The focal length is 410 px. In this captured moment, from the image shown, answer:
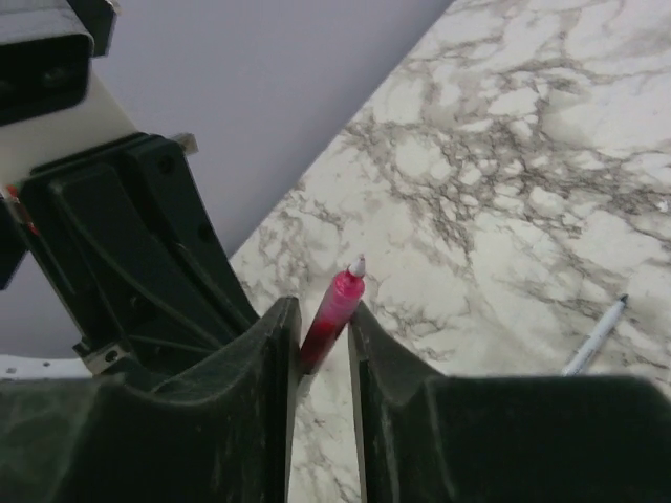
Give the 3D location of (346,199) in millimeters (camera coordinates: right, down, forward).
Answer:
(10, -74, 554)

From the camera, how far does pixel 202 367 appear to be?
85 mm

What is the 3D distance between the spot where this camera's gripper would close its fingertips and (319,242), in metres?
0.397

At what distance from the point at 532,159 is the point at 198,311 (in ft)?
1.139

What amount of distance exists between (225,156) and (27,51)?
546mm

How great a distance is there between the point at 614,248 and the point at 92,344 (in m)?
0.339

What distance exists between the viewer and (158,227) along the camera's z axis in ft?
0.563

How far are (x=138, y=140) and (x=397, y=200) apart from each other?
1.148 ft

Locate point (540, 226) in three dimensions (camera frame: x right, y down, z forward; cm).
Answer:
(17.1, -2.3, 34.7)

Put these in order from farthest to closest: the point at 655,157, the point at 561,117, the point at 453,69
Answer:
the point at 453,69 → the point at 561,117 → the point at 655,157

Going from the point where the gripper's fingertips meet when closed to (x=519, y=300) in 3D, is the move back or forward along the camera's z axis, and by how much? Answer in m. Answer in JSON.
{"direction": "forward", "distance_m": 0.178}

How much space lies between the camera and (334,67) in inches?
26.13

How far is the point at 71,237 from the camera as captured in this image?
15.7cm

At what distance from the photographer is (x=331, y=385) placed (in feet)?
1.340

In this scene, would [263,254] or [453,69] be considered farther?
[263,254]

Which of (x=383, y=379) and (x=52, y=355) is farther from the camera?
(x=52, y=355)

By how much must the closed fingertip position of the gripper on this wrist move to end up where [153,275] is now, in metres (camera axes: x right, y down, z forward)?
(-0.067, -0.011, 0.012)

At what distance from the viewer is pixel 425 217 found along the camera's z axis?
44.2 cm

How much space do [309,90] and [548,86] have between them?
1.215ft

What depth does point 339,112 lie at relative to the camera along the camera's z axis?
0.699 meters

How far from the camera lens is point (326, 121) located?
2.286ft

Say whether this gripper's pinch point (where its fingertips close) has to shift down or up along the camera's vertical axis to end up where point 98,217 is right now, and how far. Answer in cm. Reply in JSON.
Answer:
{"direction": "up", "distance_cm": 3.3}

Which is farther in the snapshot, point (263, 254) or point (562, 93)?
point (263, 254)

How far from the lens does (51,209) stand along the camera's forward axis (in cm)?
15.1

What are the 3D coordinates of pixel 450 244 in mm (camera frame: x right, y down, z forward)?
(109, -10, 400)

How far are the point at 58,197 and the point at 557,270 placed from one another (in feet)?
1.061

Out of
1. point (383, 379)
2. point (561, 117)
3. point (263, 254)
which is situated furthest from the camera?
point (263, 254)
